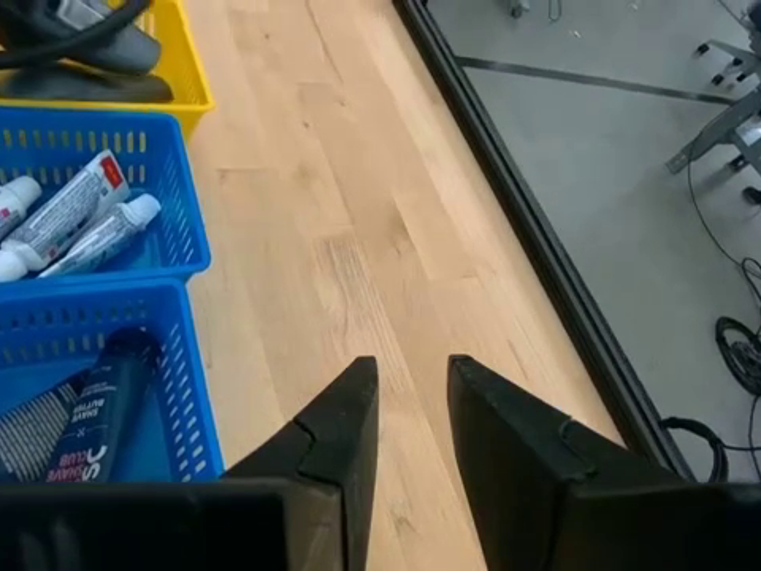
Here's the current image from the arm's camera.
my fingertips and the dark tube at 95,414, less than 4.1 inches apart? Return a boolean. False
